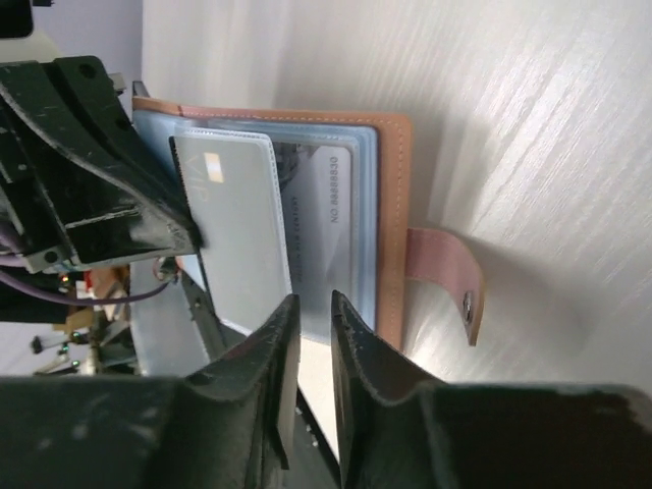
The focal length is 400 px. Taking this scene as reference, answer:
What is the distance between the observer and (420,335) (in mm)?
159

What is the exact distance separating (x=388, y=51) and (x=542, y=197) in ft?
0.290

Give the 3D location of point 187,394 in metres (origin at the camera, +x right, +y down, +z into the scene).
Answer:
(-0.012, 0.012, 0.033)

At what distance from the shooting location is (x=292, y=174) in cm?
14.2

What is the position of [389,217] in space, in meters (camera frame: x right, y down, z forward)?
(0.022, -0.010, 0.138)

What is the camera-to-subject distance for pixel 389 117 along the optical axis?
0.414ft

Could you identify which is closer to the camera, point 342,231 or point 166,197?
point 342,231

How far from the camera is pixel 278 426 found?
0.234ft

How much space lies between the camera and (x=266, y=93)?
25.6 centimetres

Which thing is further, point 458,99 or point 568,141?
point 458,99

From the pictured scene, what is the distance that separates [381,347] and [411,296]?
0.234 ft

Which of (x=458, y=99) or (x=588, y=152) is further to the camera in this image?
(x=458, y=99)

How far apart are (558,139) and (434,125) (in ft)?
0.151

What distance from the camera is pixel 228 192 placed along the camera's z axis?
0.491 feet

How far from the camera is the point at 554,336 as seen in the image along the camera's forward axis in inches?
4.52

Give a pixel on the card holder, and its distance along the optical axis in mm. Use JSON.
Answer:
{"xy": [391, 204], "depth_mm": 136}

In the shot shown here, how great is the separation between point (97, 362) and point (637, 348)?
10.161 feet

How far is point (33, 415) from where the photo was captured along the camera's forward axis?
0.103ft
